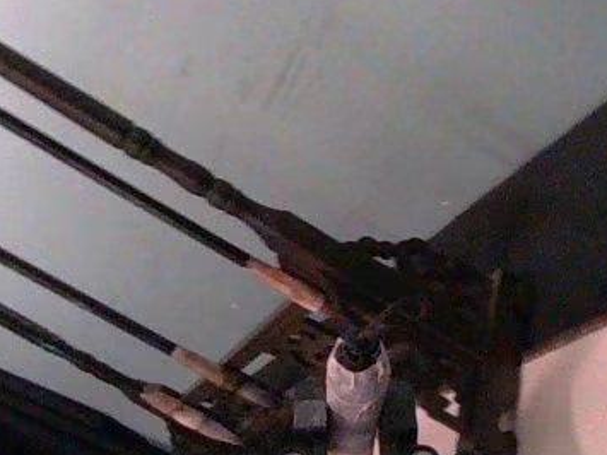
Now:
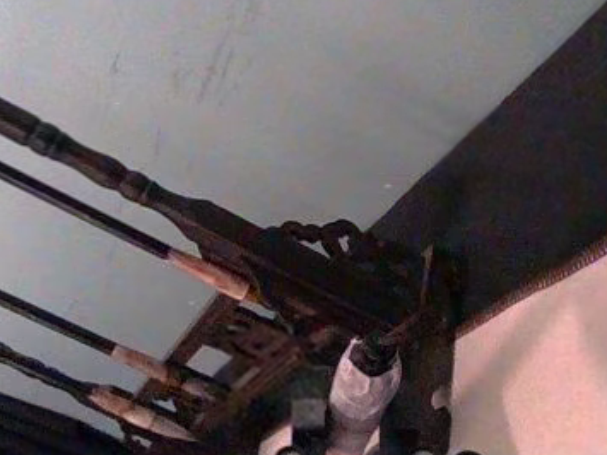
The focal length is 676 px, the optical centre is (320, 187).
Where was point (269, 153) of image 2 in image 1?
[329, 163]
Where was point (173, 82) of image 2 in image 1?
[241, 89]
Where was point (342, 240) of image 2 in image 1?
[414, 258]
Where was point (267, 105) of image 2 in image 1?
[333, 116]
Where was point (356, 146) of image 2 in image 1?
[418, 162]
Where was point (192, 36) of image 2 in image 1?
[265, 45]
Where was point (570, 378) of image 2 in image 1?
out of view
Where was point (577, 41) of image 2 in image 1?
out of view
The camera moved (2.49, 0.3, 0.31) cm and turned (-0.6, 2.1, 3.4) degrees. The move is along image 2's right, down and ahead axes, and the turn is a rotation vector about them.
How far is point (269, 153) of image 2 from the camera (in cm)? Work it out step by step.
In image 1: (329, 163)
Lens distortion: small
With the camera's turn undone = (329, 163) rotated by (0.6, -2.1, -3.4) degrees = (303, 156)
Disparity in x = 303 - 269 = 34 px
Pixels from centre = 303 - 320 = -17 px
Depth = (focal length × move right - pixels from centre × move ahead) / disparity = (676 × 2.49 - (-17) × 0.31) / 34 = (1683.24 - (-5.27)) / 34 = 1688.51 / 34 = 49.7 cm
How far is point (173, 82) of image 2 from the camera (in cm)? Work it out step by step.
In image 1: (241, 89)
Lens distortion: small
With the camera's turn undone = (241, 89) rotated by (0.6, -2.1, -3.4) degrees = (210, 87)
Disparity in x = 210 - 173 = 37 px
Pixels from centre = 210 - 320 = -110 px
Depth = (focal length × move right - pixels from centre × move ahead) / disparity = (676 × 2.49 - (-110) × 0.31) / 37 = (1683.24 - (-34.1)) / 37 = 1717.34 / 37 = 46.4 cm
